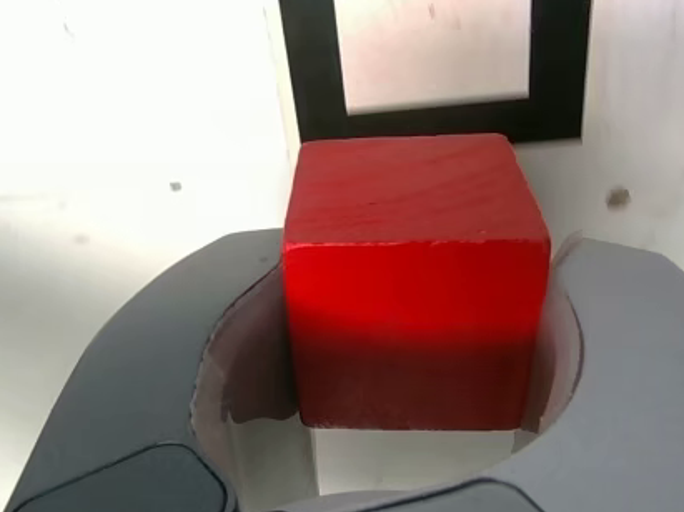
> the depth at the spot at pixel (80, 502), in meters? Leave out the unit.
0.067
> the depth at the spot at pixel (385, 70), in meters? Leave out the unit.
0.226
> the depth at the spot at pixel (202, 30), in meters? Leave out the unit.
0.225
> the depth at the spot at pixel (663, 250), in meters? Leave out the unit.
0.248
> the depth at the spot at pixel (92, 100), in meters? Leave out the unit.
0.241
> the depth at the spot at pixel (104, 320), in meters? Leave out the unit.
0.294
